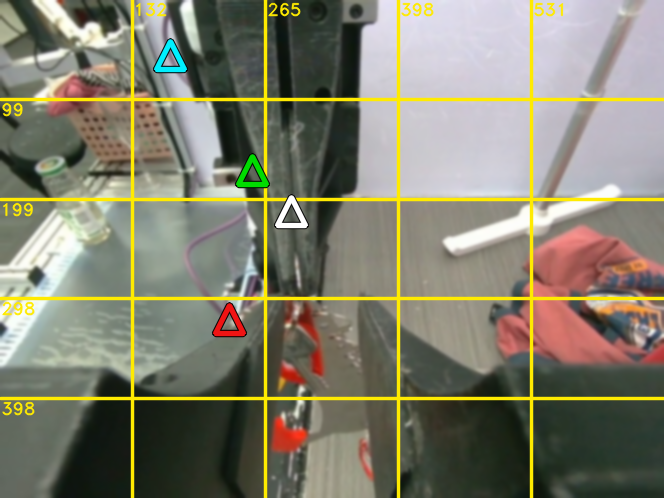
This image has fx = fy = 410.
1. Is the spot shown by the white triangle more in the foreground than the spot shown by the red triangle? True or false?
true
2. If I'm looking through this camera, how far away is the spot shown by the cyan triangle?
roughly 0.688 m
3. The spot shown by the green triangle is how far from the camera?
roughly 0.197 m
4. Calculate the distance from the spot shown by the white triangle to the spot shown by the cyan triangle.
roughly 0.664 m
